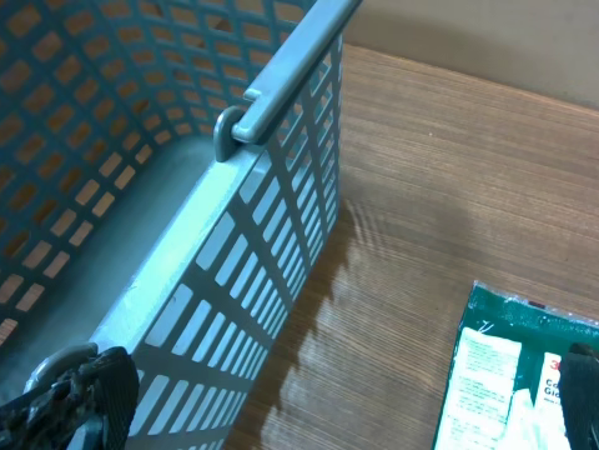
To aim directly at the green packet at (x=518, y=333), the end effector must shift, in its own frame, down.
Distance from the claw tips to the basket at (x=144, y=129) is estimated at 44.0 cm.
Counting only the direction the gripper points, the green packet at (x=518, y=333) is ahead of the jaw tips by 21.2 cm.
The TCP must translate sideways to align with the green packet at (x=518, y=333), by 15.1 cm to the right.
